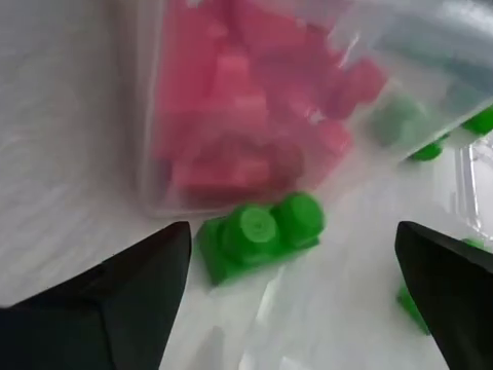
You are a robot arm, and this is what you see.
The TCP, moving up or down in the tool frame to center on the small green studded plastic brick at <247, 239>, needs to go 2.1cm down.
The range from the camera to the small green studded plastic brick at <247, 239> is 15.4cm.
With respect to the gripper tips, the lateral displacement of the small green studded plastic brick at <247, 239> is 1.5cm left.
